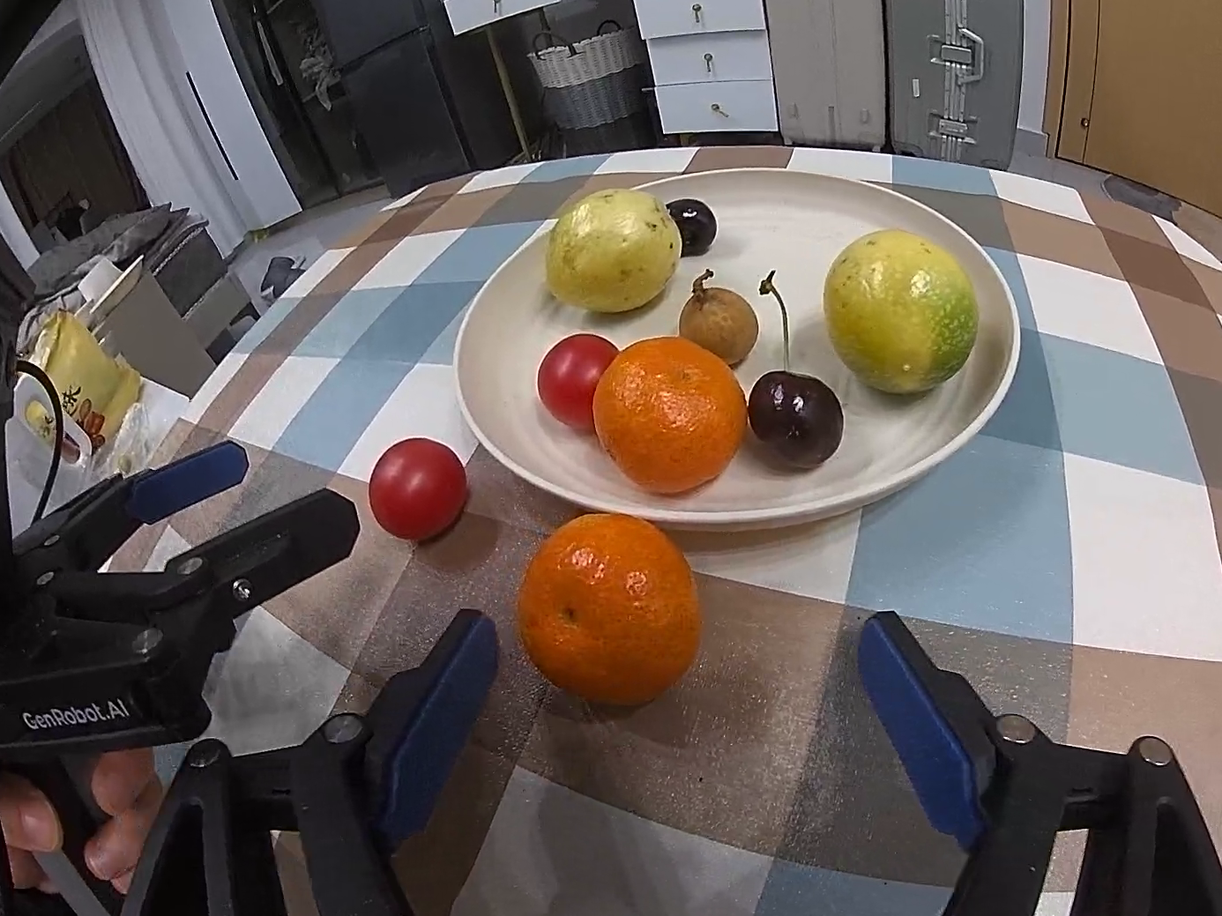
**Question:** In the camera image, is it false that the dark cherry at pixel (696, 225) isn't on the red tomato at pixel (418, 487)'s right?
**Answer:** yes

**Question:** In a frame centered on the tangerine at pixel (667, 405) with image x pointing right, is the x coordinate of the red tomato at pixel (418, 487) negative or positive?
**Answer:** negative

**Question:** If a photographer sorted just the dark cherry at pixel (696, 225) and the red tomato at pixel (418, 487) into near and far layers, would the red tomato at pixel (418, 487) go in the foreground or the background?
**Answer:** the foreground

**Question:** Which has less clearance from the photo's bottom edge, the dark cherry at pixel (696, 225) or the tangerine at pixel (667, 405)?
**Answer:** the tangerine

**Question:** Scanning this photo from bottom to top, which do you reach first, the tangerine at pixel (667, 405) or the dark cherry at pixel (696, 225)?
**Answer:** the tangerine

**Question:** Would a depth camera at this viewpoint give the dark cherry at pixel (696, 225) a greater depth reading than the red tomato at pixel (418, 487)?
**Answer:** yes

